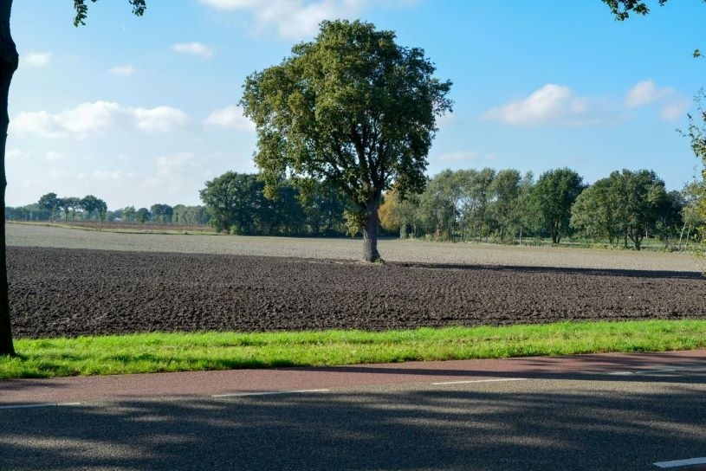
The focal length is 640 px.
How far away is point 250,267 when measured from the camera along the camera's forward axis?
1590 inches

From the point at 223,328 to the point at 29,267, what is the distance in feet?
71.5

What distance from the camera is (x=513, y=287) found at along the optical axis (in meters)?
32.5

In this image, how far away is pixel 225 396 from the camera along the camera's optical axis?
870 centimetres

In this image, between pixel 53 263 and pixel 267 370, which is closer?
pixel 267 370

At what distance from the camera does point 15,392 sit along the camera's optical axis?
8844mm

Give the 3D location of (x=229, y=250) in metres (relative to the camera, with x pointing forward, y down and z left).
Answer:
(69.00, 1.65, 13.45)

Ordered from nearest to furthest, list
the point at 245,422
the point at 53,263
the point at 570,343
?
the point at 245,422 < the point at 570,343 < the point at 53,263

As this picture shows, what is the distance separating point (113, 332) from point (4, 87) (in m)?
8.37

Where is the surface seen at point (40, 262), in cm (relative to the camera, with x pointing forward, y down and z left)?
(3866, 166, 1902)

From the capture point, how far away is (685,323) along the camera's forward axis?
65.5ft

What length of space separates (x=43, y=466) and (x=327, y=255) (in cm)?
5709

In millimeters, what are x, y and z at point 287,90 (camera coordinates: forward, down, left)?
(43656, -9969, 4523)

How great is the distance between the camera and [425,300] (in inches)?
1018

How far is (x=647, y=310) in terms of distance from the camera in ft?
80.7

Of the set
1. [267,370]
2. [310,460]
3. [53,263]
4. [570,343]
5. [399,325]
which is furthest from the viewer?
[53,263]

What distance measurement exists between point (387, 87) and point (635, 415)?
35668 mm

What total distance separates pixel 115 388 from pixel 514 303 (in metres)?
19.4

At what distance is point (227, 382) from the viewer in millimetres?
9781

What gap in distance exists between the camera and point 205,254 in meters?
54.2

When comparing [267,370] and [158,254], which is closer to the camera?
[267,370]

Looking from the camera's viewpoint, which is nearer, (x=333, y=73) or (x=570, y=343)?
(x=570, y=343)

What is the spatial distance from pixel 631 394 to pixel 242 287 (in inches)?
831
